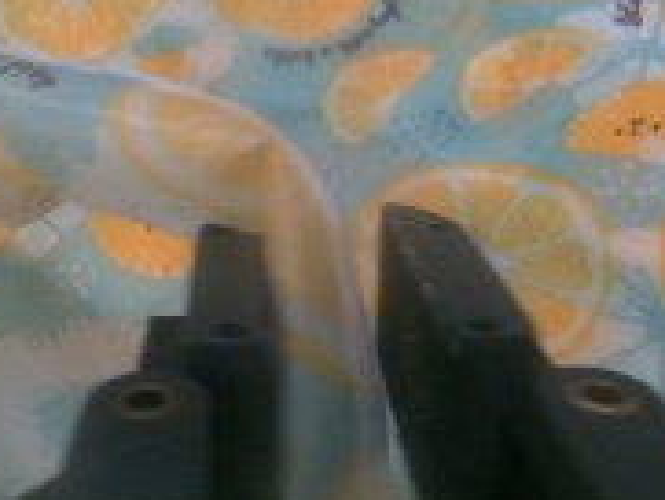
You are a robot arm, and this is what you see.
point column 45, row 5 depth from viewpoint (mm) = 225
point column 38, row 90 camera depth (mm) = 121
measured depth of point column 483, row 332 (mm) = 80
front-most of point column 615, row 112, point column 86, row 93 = point column 86, row 93
